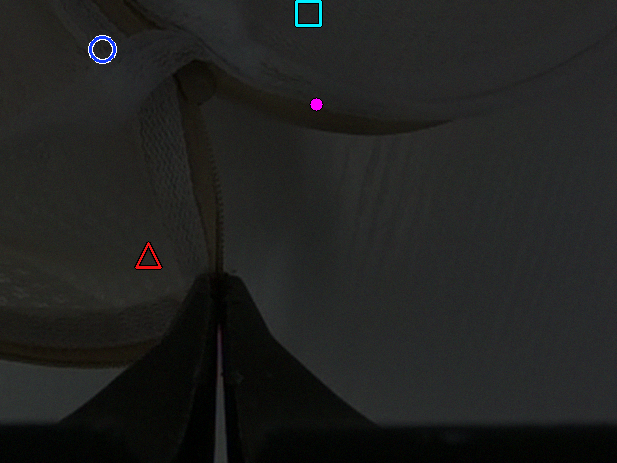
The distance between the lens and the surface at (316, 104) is 17.1 centimeters.
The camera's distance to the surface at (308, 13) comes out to 17.2 centimeters.
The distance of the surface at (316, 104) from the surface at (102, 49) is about 5.0 centimeters.
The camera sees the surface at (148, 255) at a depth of 16.1 centimeters.
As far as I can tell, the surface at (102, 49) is 15.5 centimeters from the camera.
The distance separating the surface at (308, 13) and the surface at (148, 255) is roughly 6.8 centimeters.
